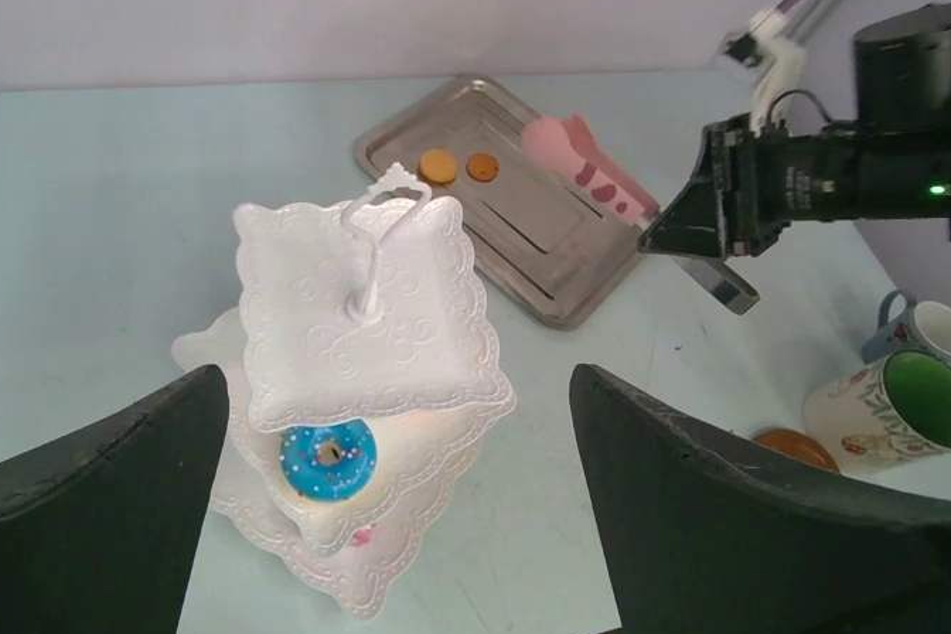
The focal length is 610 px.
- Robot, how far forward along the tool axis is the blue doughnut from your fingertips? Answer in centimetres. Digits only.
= 11
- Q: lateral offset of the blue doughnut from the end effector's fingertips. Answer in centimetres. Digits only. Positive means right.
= -5
